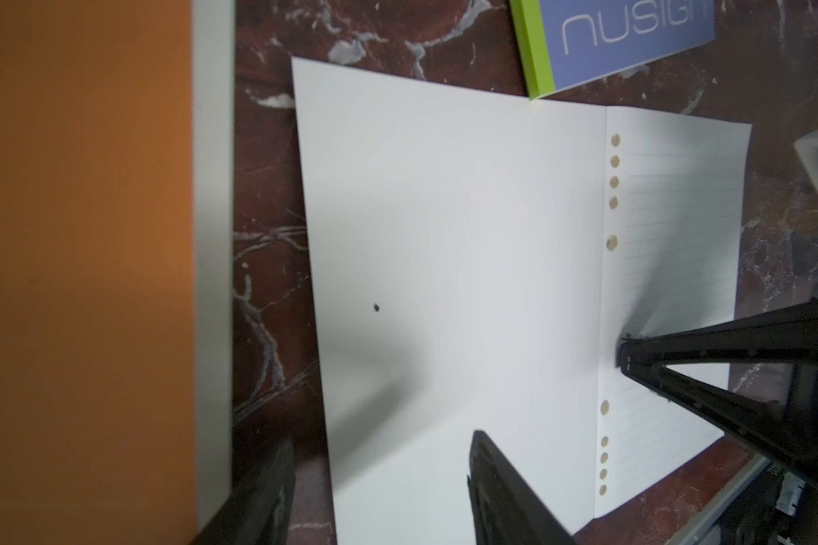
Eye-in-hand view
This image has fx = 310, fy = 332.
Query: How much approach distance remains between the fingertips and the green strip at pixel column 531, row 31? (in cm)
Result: 8.9 centimetres forward.
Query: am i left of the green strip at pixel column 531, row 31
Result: Yep.
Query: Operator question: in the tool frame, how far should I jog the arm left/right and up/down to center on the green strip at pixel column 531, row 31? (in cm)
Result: 6.1 centimetres right and 11.4 centimetres up.
